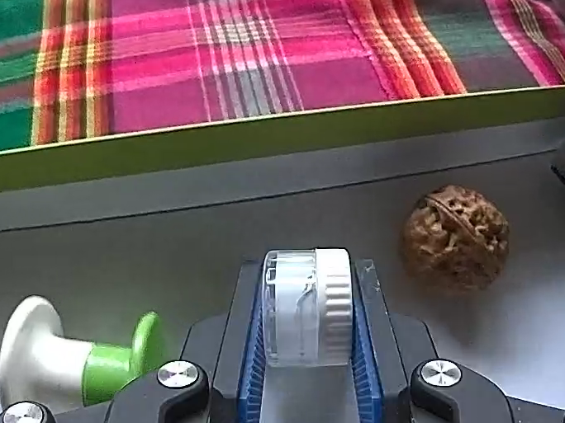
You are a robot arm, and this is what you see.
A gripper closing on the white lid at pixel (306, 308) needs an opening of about 19 mm.
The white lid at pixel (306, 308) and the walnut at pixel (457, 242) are 45 mm apart.
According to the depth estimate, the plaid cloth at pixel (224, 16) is 202 mm from the camera.
